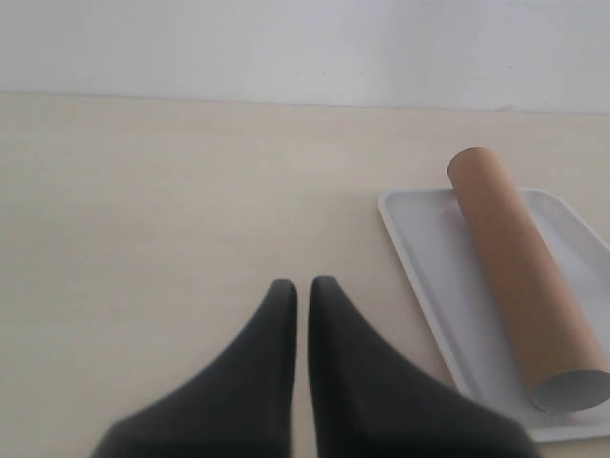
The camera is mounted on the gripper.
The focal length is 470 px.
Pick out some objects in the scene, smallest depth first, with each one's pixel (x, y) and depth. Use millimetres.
- brown cardboard tube: [563, 366]; 278 mm
- white tray: [427, 229]; 445 mm

